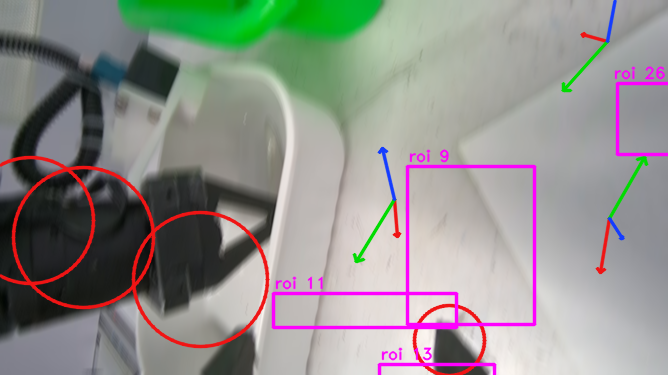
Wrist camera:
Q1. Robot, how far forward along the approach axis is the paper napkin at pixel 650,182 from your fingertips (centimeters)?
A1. 4.8

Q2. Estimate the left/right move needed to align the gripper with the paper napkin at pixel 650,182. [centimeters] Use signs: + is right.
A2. 12.8

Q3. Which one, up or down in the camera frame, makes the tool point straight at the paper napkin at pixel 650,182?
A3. up

